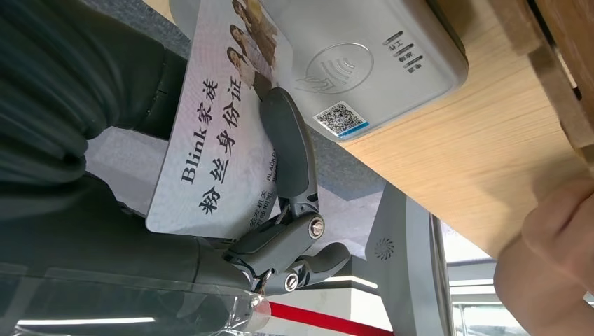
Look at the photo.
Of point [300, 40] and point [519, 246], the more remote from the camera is point [519, 246].
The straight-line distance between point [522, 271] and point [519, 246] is 1.3 inches.
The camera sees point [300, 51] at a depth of 5.6 inches.
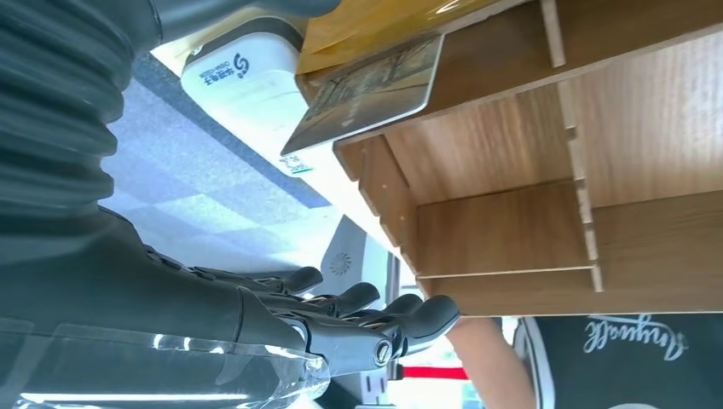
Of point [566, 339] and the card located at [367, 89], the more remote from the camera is point [566, 339].
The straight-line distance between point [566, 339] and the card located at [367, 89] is 30.0 inches.
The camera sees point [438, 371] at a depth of 65.6 inches.
